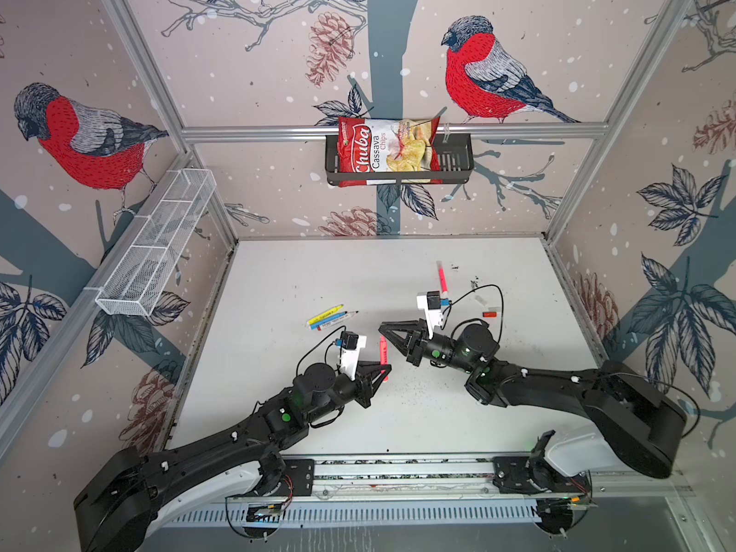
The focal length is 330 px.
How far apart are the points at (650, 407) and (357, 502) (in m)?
0.58
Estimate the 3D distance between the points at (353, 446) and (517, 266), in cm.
79.5
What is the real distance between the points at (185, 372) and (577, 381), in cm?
98.0
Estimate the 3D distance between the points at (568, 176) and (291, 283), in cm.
96.7
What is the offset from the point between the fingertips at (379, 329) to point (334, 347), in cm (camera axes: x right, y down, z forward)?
-9.1, 2.5, -5.7
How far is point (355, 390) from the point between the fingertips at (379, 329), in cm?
13.3
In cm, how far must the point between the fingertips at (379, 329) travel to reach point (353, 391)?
13.7
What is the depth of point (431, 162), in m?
0.90
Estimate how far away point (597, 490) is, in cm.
73.1
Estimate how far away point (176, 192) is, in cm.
90.1
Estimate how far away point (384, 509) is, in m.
0.71
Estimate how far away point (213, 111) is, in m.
0.92
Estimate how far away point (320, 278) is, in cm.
111.7
